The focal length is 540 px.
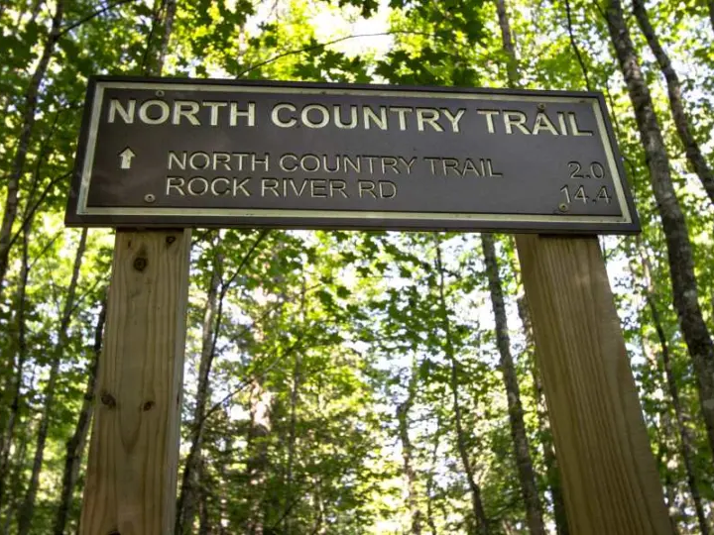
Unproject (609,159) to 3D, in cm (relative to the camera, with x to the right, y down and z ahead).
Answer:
(83, -36, 179)

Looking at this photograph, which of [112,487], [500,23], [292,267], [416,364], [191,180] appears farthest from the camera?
[416,364]

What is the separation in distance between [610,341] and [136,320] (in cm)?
140

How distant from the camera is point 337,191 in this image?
64.3 inches

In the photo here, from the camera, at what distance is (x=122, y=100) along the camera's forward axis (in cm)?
171

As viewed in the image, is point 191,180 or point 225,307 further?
point 225,307

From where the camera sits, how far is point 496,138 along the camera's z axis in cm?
179

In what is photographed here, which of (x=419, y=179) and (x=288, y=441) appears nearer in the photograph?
(x=419, y=179)

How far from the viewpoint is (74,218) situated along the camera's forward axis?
152 cm

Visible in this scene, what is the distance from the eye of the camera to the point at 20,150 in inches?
155

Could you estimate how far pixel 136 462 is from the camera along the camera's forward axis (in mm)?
1376

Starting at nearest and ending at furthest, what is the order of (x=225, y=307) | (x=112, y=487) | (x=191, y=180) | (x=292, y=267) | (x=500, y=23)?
(x=112, y=487) → (x=191, y=180) → (x=292, y=267) → (x=500, y=23) → (x=225, y=307)

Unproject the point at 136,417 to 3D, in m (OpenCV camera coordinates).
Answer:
(-0.59, 0.40, 1.42)

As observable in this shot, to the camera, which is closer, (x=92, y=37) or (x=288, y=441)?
(x=92, y=37)

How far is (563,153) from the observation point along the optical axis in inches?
70.2

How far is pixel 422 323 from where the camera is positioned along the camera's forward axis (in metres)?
7.10

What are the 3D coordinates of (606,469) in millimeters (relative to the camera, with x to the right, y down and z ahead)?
(687, 556, 1491)

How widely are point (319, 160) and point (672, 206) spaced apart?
3.10m

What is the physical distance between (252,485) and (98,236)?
27.0ft

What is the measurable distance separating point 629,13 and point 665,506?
9.03m

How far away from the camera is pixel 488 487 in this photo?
1269 cm

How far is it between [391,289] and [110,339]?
5.55 meters

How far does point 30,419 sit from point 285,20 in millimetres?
9396
